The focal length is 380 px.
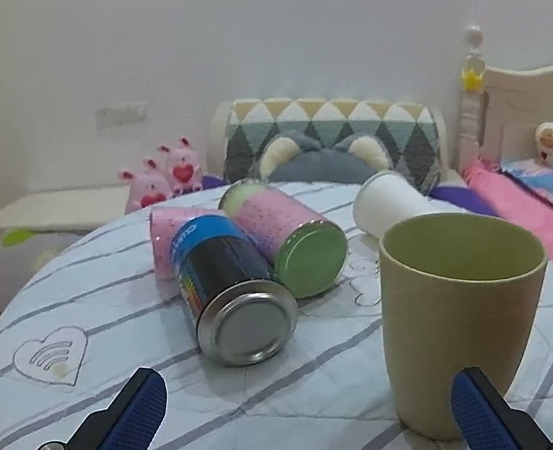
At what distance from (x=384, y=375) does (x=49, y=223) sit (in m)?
1.33

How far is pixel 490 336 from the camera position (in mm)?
129

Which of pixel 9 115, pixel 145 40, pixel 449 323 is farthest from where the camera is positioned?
pixel 9 115

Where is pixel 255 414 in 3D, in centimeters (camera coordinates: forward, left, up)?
(19.0, 1.3, -10.3)

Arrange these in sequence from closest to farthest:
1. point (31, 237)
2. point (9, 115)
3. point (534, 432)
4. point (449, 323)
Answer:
1. point (534, 432)
2. point (449, 323)
3. point (31, 237)
4. point (9, 115)

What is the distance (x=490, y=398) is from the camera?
8.2 centimetres

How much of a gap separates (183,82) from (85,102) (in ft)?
1.51

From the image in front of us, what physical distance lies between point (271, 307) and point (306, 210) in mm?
111

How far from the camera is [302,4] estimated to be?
1151 mm

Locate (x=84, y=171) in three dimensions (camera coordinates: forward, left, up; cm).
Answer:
(152.6, 84.4, 25.2)

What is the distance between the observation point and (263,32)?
1.21 metres

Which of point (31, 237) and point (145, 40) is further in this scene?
point (145, 40)

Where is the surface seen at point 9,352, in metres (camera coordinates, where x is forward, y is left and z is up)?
(0.231, 0.209, -0.090)

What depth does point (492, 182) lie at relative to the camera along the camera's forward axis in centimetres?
106.6

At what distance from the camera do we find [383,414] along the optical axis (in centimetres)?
18.5

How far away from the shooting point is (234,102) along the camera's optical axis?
1250 mm

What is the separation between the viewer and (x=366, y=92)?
4.052 feet

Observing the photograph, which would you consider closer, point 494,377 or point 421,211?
point 494,377

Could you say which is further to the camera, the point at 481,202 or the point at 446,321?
the point at 481,202

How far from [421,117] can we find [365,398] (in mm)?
1101

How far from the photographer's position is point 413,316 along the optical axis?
143mm

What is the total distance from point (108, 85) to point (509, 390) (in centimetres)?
157.9

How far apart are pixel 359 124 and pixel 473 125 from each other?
0.43 metres
